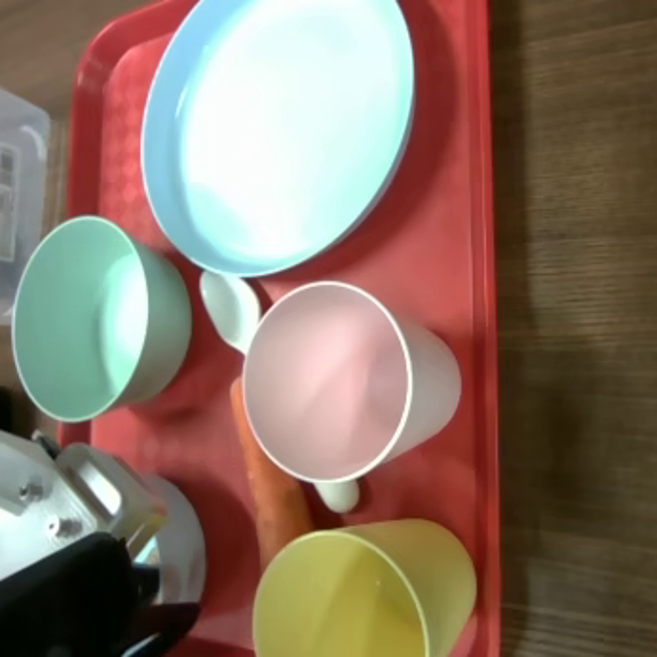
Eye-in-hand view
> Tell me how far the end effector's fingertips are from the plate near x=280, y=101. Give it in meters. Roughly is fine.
approximately 0.33 meters
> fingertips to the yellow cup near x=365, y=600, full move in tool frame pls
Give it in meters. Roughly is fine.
0.02 meters left / 0.16 meters down / 0.14 meters forward
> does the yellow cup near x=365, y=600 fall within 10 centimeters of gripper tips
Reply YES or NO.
NO
